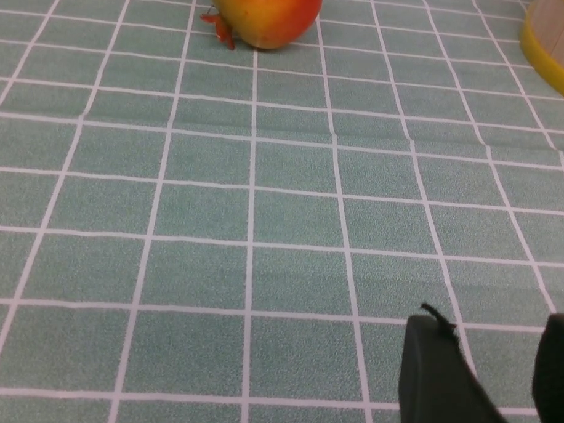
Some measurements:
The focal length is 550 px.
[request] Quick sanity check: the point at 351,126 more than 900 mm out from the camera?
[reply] no
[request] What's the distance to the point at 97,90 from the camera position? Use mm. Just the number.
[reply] 333
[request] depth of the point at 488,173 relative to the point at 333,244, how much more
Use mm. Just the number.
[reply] 58
